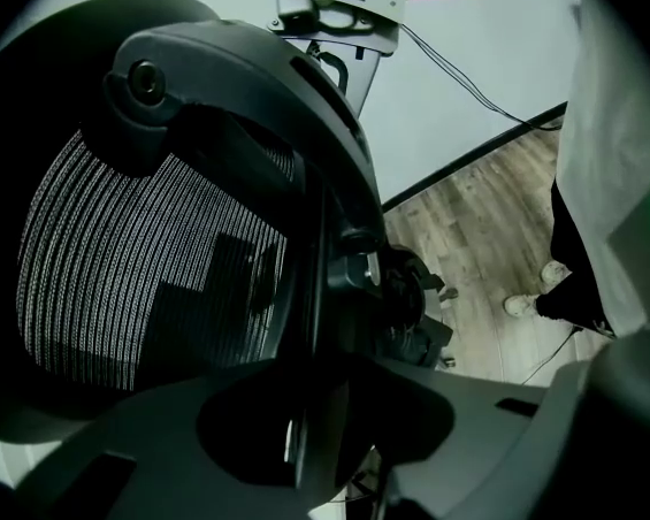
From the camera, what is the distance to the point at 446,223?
2.976ft

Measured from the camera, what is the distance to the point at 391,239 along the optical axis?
116.4cm

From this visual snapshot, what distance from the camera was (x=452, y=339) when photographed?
72.4 cm

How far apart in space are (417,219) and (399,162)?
1.231 feet

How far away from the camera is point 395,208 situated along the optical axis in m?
1.207

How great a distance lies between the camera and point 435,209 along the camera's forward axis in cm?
98.0

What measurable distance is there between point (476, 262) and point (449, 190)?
0.492 metres

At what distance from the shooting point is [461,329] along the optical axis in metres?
0.705

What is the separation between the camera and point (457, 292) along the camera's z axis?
781mm

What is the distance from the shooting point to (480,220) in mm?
765

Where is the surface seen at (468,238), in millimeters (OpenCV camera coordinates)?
(787, -124, 797)

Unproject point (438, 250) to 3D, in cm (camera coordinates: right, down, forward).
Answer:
(66.3, -6.2, 91.2)

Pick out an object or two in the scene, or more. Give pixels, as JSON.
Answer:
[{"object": "mesh", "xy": [125, 274]}, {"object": "backrest", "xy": [320, 239]}]
